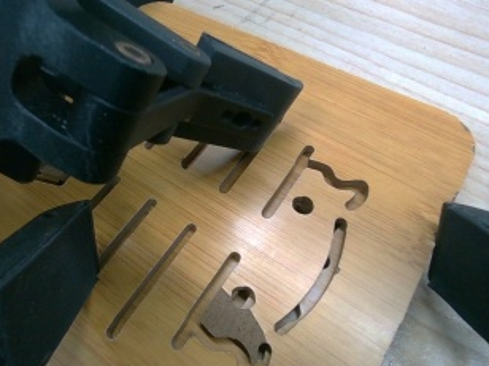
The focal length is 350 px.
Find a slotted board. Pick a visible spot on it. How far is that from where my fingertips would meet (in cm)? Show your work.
Where the fingertips would meet: pixel (258, 209), depth ≈ 11.2 cm
Slotted board: pixel (386, 140), depth ≈ 11.0 cm
Forward = object depth − fingertip depth = 11.0 − 11.2 = -0.2 cm
Right of the fingertips ≈ 4.1 cm
Down from the fingertips ≈ -2.2 cm
Total distance = √(forward² + right² + down²) = √((-0.2)² + 4.1² + (-2.2)²) = 4.7 cm
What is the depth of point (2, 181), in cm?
10.6
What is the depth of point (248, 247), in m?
0.10
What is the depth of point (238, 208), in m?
0.10
